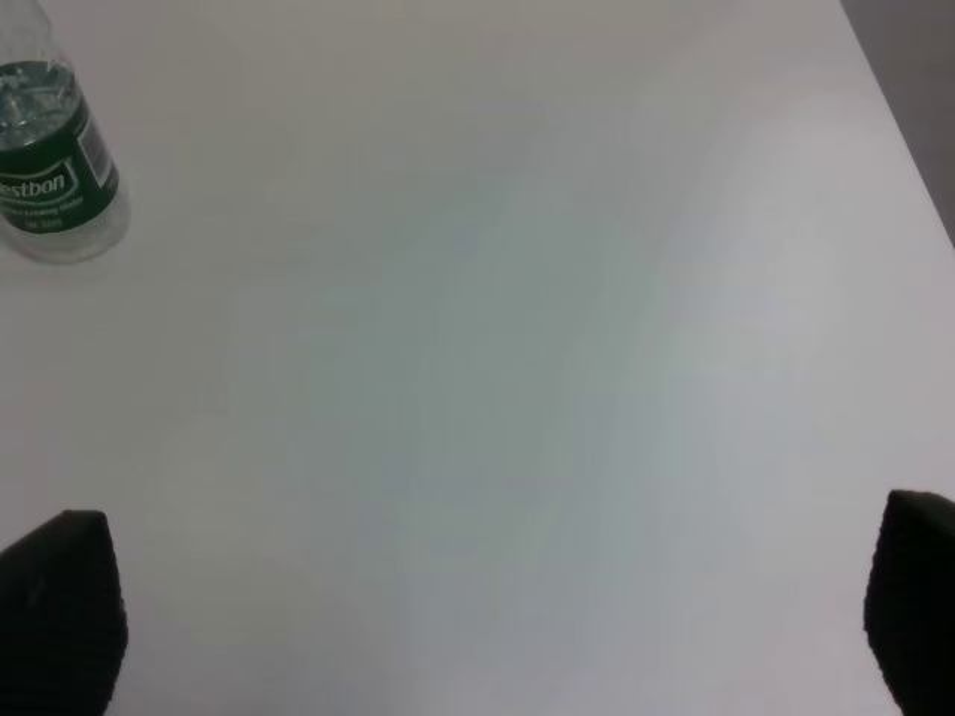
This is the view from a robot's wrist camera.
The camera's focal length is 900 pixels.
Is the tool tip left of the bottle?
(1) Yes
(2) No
2
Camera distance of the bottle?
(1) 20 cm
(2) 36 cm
2
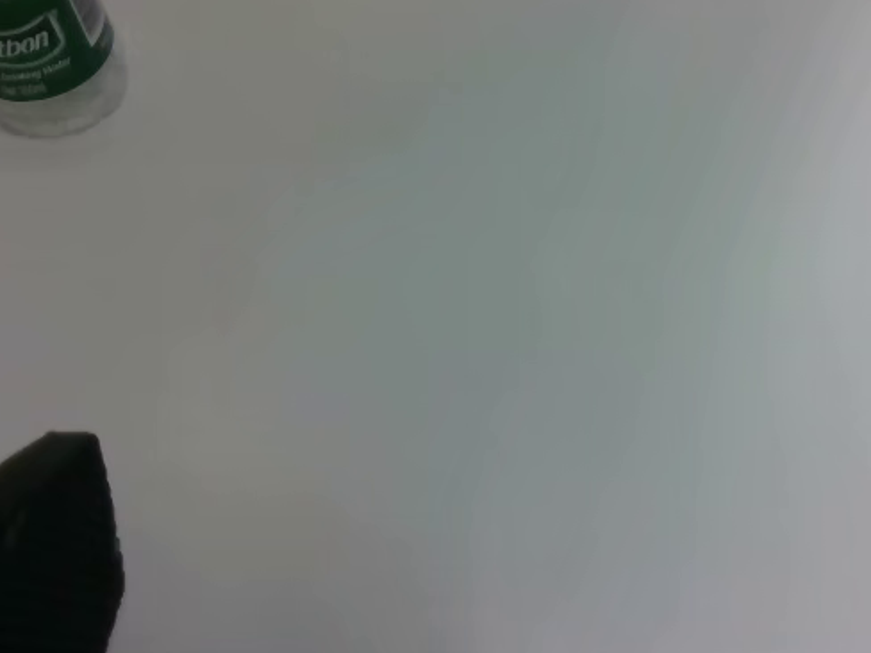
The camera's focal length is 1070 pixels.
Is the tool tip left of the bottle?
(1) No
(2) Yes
1
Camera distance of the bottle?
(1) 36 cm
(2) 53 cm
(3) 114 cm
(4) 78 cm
1
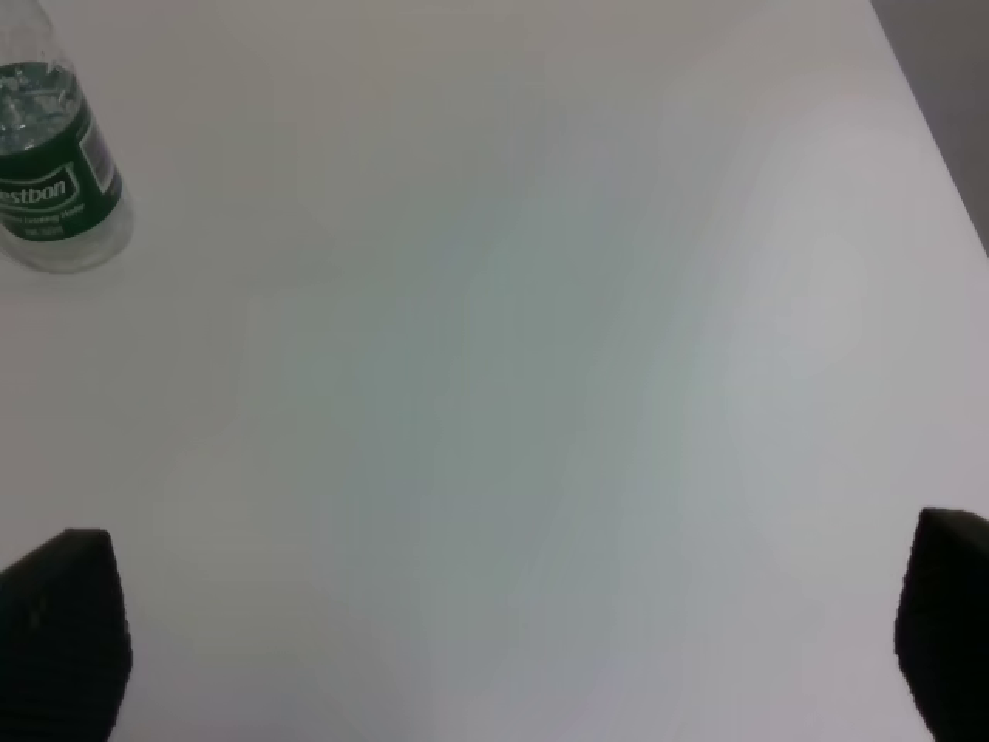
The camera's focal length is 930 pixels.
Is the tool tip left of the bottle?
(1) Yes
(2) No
2
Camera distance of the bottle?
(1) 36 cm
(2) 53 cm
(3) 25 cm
1
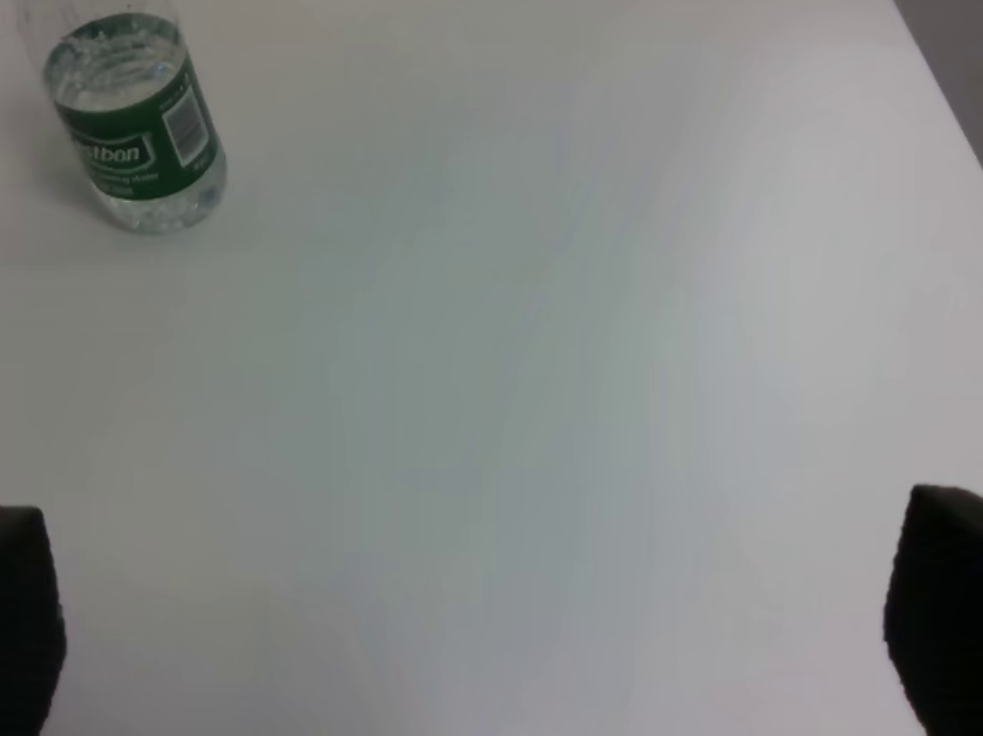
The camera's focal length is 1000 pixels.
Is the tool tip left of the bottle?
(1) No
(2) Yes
1
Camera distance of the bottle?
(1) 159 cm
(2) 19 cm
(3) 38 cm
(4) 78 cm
3
